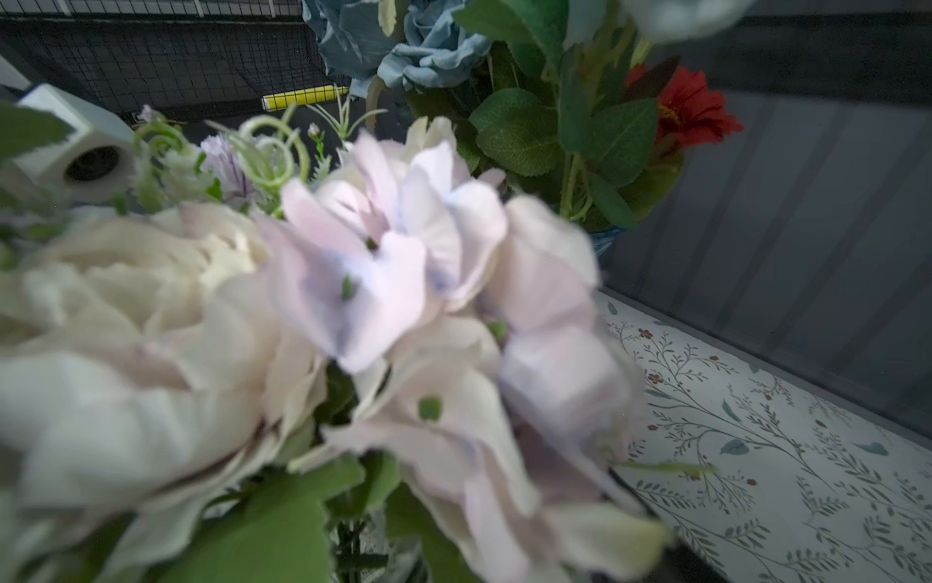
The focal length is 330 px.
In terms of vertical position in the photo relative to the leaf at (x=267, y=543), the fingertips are further up.
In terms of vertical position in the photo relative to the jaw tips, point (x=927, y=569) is further down.
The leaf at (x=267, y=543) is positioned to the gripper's left.
